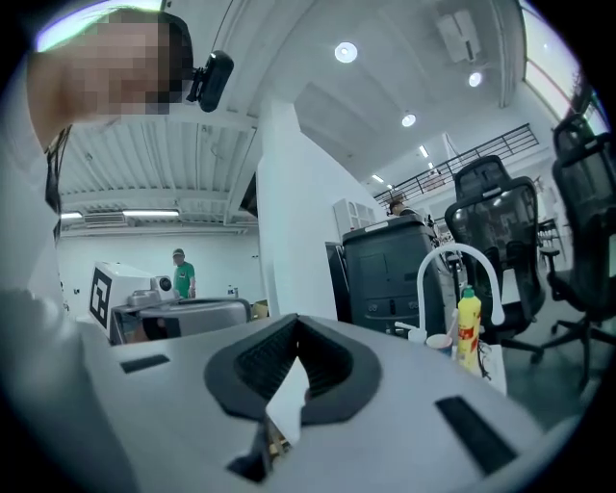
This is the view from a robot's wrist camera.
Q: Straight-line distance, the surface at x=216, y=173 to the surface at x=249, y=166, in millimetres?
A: My estimate is 769 millimetres.
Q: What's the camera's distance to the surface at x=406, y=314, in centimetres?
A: Around 64 centimetres.
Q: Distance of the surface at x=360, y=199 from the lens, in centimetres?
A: Approximately 288 centimetres.
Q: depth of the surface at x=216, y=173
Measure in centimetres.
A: 209 centimetres.
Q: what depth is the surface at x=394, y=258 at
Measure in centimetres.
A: It's roughly 72 centimetres from the lens.
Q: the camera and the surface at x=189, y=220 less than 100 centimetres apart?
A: No.
